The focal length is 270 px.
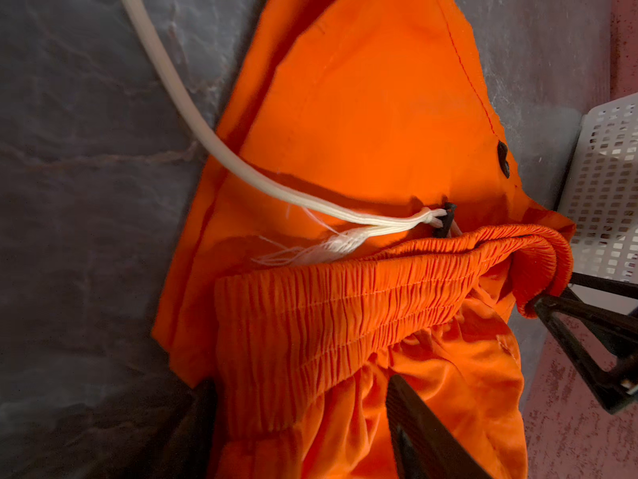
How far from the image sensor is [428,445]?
0.067 metres

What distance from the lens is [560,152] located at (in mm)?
406

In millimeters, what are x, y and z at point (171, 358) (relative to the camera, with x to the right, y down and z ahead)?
(-48, 36, 84)

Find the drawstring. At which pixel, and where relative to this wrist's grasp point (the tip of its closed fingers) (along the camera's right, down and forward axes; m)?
(211, 137), offset (-0.025, -0.079, -0.016)

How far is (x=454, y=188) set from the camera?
201 millimetres

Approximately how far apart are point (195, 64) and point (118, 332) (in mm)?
80

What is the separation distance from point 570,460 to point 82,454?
0.886 m

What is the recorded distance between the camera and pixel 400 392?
0.282 feet

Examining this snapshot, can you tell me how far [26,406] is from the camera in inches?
2.65

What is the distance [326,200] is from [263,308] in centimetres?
5.3

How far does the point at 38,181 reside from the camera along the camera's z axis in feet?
0.201

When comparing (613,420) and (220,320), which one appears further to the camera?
(613,420)

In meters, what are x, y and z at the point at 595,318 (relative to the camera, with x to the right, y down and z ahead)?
(0.203, 0.055, 0.213)

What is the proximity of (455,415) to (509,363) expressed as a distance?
0.061 meters

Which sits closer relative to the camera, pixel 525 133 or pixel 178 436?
pixel 178 436

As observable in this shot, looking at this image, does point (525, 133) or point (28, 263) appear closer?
point (28, 263)

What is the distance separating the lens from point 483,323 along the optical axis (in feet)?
0.688

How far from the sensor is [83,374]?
7.4 cm
